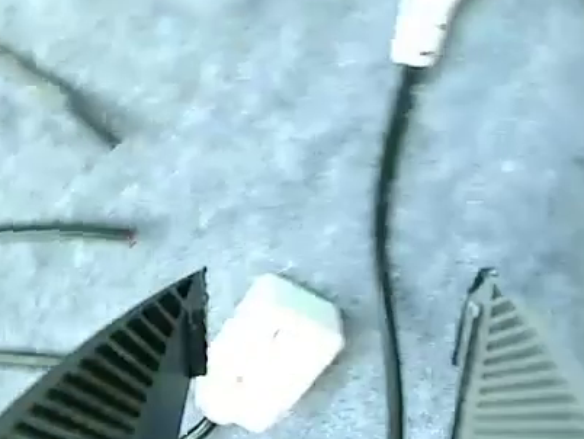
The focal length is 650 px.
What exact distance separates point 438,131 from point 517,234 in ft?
0.143

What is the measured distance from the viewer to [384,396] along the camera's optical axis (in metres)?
0.236

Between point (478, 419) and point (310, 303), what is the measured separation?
0.114 metres

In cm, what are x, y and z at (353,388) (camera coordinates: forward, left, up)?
(23.4, -2.1, -5.9)

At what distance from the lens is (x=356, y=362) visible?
22.8 centimetres

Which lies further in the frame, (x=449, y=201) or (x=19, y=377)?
(x=19, y=377)

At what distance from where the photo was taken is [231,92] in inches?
7.13

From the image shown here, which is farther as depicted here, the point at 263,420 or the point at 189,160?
the point at 263,420

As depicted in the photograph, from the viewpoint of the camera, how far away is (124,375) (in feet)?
0.330

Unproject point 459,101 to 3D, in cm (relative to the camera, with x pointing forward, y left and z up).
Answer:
(18.5, -4.6, 3.3)

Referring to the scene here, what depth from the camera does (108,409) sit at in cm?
9.5

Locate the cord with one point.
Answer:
(384,231)

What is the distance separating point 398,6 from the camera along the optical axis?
172mm

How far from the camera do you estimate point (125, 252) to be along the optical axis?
0.670ft

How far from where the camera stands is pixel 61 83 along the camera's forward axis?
0.178m

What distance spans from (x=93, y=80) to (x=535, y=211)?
0.441 feet

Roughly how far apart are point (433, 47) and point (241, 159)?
6.1 cm

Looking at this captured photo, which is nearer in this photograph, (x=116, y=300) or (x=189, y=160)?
(x=189, y=160)

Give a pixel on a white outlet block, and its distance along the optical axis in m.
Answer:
[268,352], 0.202 m
